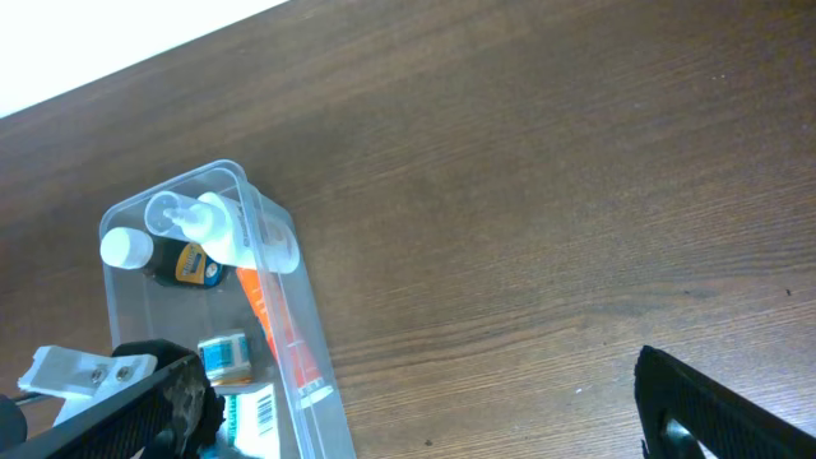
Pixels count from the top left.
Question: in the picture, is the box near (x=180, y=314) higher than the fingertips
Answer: Yes

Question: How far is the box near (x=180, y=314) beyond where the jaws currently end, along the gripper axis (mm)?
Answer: 267 millimetres

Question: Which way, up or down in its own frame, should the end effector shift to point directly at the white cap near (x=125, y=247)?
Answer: Down

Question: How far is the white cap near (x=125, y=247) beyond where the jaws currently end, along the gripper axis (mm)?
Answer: 198 millimetres

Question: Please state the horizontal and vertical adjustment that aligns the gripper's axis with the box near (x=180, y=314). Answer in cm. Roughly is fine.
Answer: Left 23 centimetres, then down 18 centimetres

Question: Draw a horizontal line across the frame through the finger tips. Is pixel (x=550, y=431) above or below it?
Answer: Below

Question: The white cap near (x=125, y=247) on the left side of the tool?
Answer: Yes

